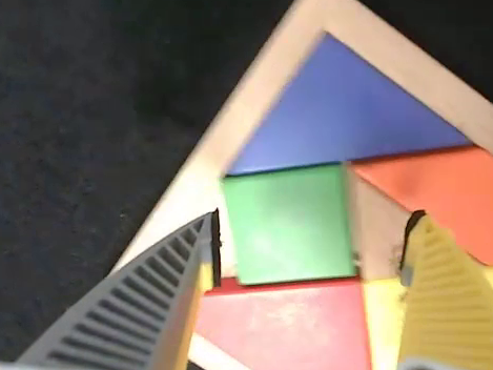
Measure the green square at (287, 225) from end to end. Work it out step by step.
Physical size ≈ 3.4 cm
Edge pixels: (232, 231), (349, 219)
Apparent size = √((349 - 232)² + (231 - 219)²) = 118 px
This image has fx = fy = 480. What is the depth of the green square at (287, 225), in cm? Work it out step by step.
Depth = focal length × physical size / apparent size = 480 × 3.4 / 118 = 13.8 cm
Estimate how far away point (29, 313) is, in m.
0.165
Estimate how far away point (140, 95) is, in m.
0.137
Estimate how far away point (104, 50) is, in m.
0.134
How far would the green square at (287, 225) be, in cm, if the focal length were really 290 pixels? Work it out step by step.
Depth = focal length × physical size / apparent size = 290 × 3.4 / 118 = 8.4 cm
